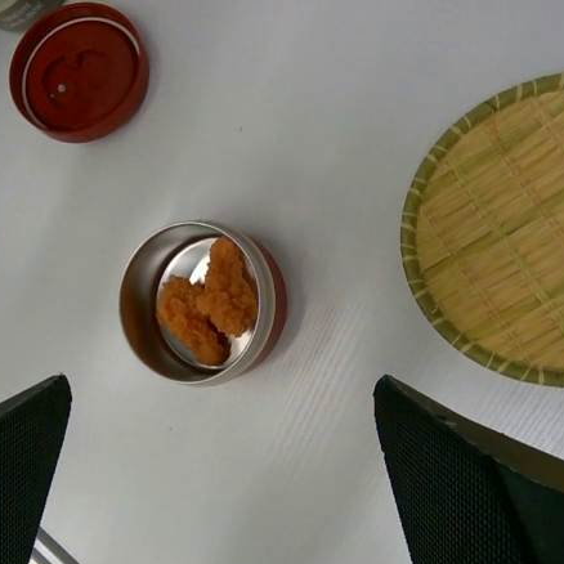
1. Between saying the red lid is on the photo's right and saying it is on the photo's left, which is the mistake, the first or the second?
The first.
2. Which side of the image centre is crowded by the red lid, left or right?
Left.
